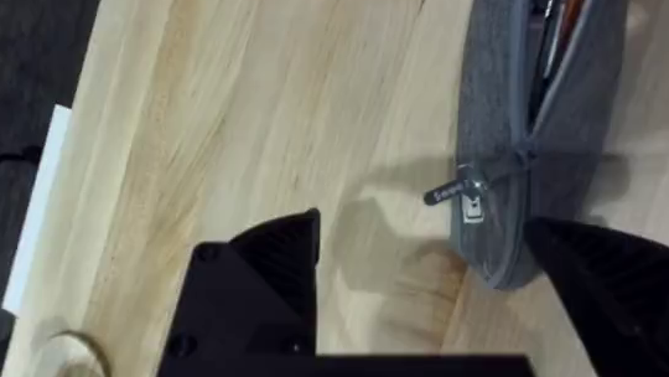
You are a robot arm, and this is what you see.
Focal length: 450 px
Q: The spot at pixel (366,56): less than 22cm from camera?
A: no
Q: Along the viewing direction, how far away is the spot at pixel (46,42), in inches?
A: I'd estimate 66.2in.
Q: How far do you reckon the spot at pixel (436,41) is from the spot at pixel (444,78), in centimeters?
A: My estimate is 2.9cm.
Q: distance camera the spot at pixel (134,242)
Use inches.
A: Its depth is about 16.7in.
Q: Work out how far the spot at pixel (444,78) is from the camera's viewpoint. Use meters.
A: I'd estimate 0.339m.
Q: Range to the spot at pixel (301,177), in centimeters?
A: 37.1cm or so.
